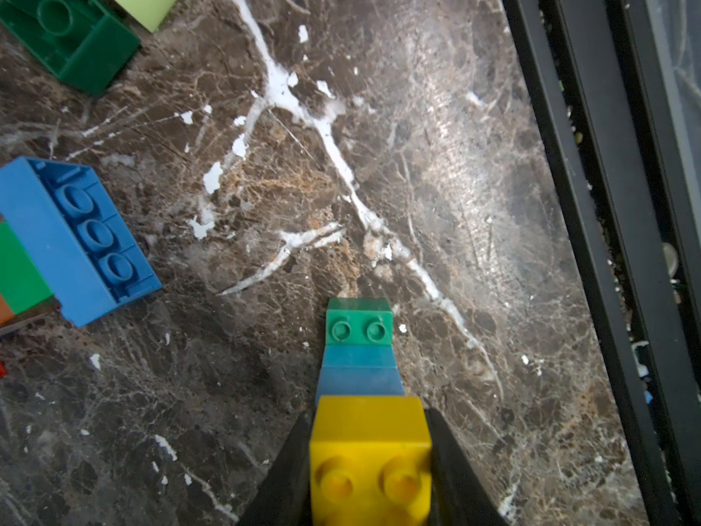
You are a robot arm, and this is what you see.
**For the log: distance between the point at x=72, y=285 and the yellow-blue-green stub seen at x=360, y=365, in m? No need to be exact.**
0.12 m

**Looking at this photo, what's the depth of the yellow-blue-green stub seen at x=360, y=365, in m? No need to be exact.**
0.12 m

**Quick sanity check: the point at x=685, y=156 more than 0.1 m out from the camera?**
yes

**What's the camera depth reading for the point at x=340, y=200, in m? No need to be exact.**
0.15 m

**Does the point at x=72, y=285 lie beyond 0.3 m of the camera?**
no

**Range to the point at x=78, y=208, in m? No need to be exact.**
0.13 m

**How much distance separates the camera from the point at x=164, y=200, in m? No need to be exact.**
0.15 m

